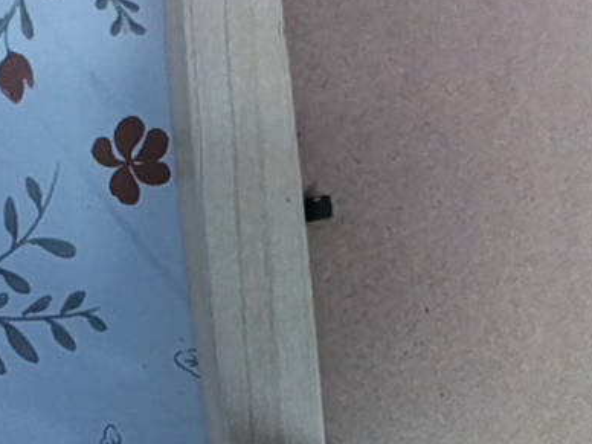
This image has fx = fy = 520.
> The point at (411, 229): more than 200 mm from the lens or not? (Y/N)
N
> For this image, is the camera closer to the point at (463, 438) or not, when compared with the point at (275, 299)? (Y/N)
N
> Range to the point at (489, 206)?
120 mm
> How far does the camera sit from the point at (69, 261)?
97 mm
